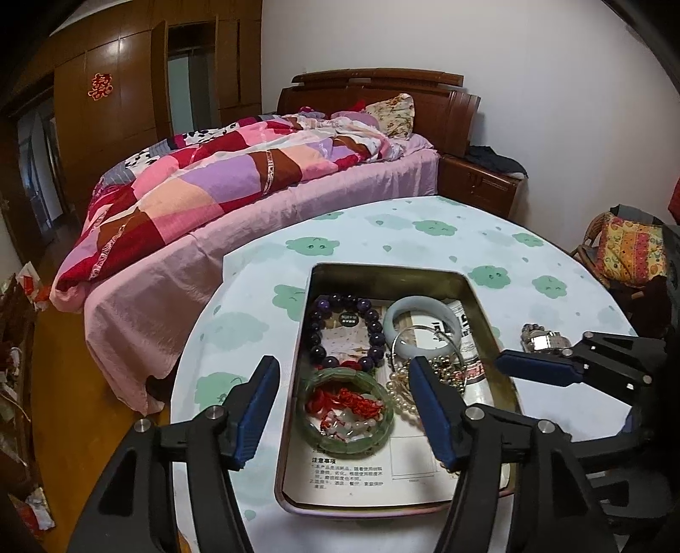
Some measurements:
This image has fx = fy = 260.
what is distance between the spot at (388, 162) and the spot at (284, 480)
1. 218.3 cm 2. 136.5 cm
2
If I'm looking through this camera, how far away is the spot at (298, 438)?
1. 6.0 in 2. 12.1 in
1
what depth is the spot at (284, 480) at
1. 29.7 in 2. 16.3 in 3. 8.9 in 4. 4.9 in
4
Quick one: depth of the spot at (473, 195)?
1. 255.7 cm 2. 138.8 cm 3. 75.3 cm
2
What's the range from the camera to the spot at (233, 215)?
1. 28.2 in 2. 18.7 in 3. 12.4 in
1
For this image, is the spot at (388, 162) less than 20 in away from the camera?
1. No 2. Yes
1
